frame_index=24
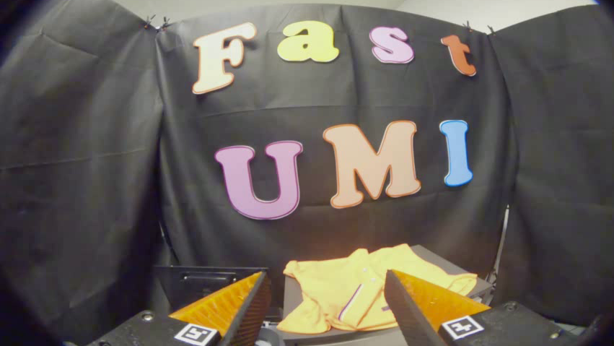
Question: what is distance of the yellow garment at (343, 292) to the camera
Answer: Around 13 inches.

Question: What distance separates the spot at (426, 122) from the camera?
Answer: Somewhere near 30 inches.

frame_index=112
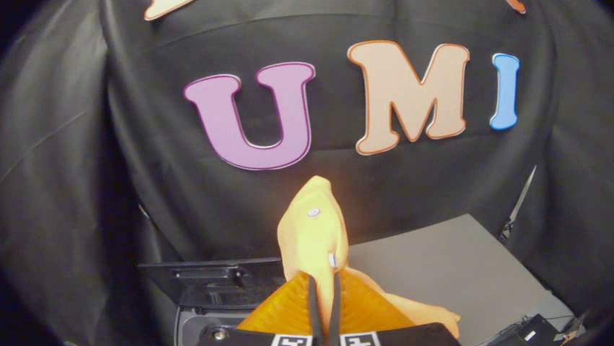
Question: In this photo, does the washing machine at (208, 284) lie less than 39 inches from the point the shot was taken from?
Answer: yes

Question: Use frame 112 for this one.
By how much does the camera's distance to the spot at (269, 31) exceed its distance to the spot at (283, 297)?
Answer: Depth difference is 12 inches.

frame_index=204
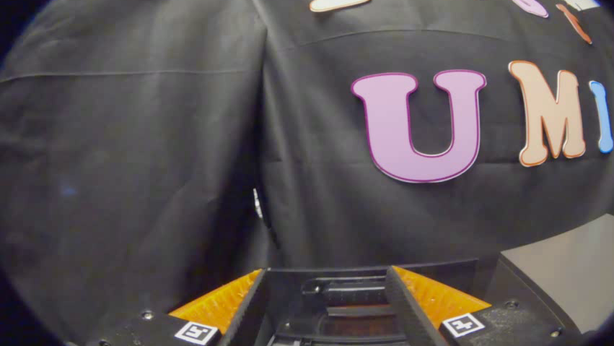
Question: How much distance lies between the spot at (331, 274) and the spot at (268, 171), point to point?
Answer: Approximately 11 inches.

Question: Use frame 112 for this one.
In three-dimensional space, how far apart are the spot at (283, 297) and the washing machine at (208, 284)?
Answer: It's about 18 inches.

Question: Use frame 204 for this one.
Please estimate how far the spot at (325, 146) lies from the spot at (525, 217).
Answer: roughly 22 inches

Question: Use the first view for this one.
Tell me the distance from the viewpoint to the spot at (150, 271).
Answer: Roughly 23 inches from the viewpoint.

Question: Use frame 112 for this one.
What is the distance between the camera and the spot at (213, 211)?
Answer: About 25 inches from the camera.

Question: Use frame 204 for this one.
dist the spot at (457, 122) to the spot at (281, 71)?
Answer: Somewhere around 17 inches.

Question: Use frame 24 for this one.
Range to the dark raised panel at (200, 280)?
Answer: About 19 inches from the camera.

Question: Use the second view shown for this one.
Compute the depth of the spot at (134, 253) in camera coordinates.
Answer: 18 inches from the camera.

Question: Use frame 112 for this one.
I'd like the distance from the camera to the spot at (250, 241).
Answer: 27 inches or so.

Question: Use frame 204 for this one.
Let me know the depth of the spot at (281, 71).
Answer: The depth is 20 inches.

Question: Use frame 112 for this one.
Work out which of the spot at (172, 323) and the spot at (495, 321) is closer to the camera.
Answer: The spot at (495, 321) is closest.

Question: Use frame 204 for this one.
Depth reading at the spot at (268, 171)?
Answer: 20 inches from the camera.

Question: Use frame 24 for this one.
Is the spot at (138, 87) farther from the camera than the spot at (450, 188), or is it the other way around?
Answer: The spot at (450, 188) is further away.

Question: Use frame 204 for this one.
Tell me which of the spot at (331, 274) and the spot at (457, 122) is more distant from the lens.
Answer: My answer is the spot at (457, 122).

